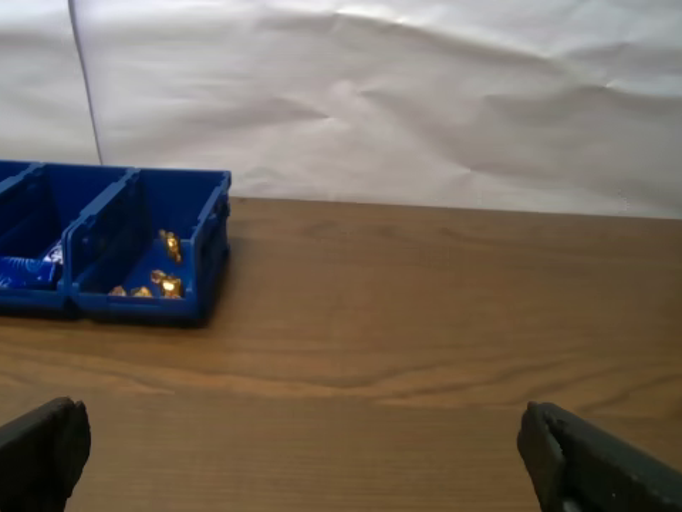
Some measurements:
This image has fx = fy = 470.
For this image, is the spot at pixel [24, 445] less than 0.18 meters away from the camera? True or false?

true

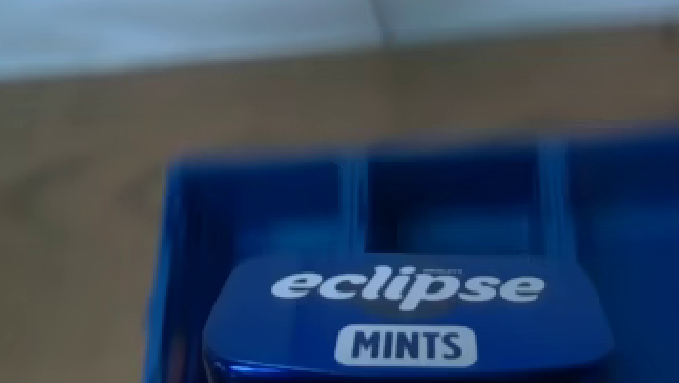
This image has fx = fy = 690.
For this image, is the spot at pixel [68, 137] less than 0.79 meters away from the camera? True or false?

true

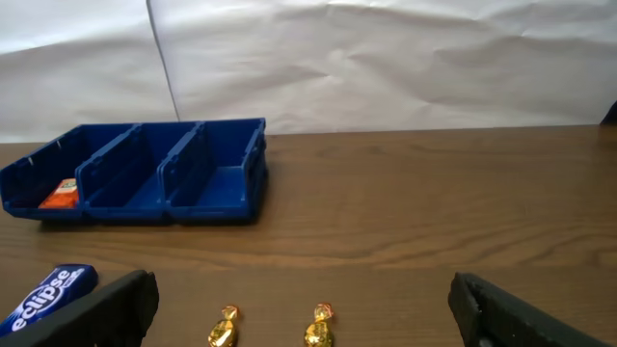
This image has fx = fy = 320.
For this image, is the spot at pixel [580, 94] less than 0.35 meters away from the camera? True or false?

false

